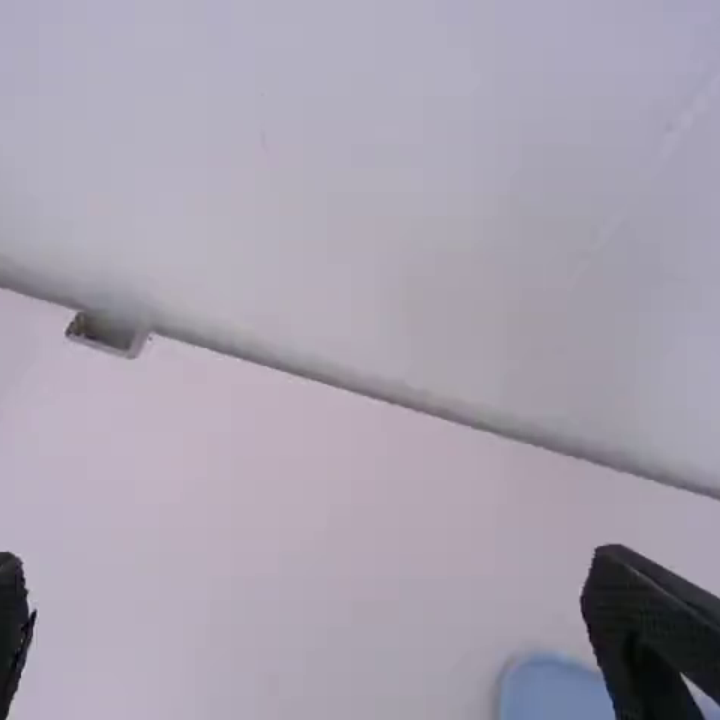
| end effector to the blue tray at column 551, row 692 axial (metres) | 0.178 |
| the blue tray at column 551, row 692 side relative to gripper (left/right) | right |
